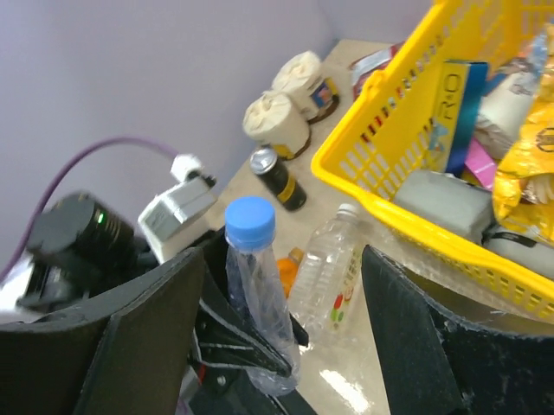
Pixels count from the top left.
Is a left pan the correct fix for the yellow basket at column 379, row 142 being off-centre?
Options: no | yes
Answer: no
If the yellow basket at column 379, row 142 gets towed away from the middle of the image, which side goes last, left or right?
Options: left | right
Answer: left
